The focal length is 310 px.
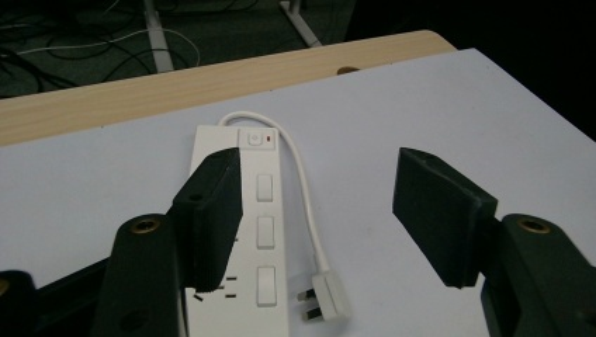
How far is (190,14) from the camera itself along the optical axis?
1.66 m

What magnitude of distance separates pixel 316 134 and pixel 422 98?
0.580 ft

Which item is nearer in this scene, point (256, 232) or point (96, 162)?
point (256, 232)

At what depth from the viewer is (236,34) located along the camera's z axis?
1.62 meters

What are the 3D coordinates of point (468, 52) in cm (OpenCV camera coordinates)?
(29.6, -20.2, 52.6)

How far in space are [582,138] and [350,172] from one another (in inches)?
14.39

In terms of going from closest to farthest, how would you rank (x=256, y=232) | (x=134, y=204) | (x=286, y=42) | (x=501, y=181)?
(x=256, y=232) < (x=134, y=204) < (x=501, y=181) < (x=286, y=42)

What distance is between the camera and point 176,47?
58.22 inches

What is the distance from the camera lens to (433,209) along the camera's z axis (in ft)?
0.29

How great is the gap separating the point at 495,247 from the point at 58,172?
1.160 ft

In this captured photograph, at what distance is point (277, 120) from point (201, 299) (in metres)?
0.22

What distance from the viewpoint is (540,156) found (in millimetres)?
397

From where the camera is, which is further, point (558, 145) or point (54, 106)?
point (558, 145)

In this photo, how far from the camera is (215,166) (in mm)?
92

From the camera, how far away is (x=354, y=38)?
1.48 metres

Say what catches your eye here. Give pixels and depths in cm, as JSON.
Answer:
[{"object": "white power strip", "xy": [256, 232], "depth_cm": 25.5}, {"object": "white plug", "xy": [331, 298], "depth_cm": 22.2}]

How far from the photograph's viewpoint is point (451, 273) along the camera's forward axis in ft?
0.27

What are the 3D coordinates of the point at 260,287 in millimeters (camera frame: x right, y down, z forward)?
(-28, 89, 229)
